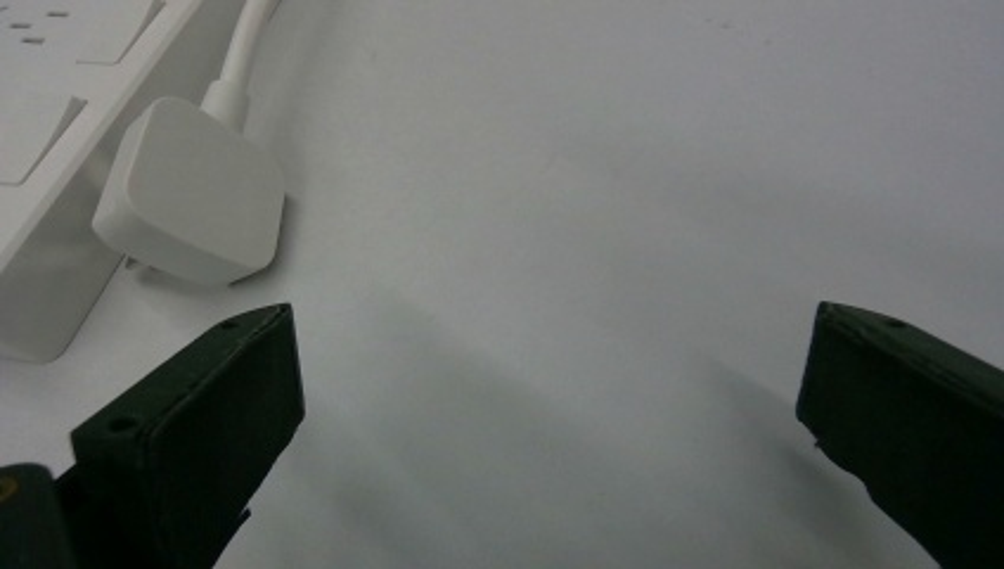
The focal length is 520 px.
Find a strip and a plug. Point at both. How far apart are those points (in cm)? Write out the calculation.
Strip: at (60, 131), depth ≈ 13.1 cm
Plug: at (188, 207), depth ≈ 11.4 cm
Offset in the image plane ≈ 4.9 cm
Depth offset = 13.1 - 11.4 = 1.7 cm
Straight-line distance = √(offset in the image plane² + depth offset²) = √(4.9² + 1.7²) = 5.2 cm
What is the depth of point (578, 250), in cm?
13.1
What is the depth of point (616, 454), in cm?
10.6
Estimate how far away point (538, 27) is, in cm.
17.8
